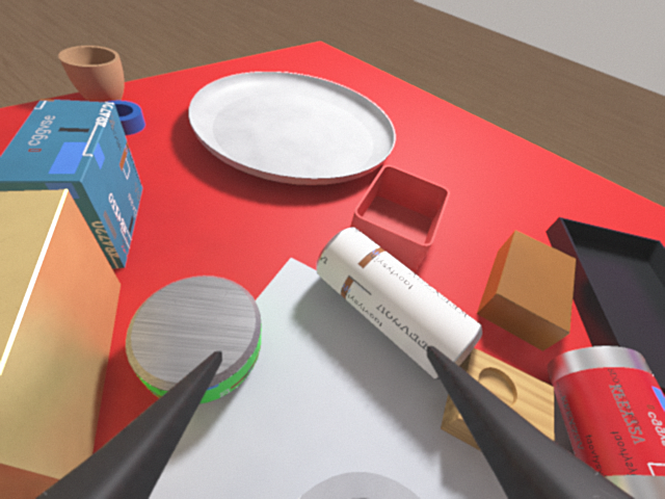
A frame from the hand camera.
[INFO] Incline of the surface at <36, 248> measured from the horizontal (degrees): 1
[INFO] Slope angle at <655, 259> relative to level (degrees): 90
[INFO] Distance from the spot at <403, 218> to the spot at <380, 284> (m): 0.149
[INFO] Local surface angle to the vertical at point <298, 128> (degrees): 90
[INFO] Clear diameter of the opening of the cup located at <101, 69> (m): 0.055
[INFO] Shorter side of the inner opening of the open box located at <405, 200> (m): 0.073
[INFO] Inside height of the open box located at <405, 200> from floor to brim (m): 0.044
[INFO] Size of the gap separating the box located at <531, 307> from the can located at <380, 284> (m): 0.042
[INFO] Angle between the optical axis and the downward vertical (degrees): 42
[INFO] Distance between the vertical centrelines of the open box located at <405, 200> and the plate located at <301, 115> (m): 0.210
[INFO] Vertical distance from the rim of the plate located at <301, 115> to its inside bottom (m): 0.023
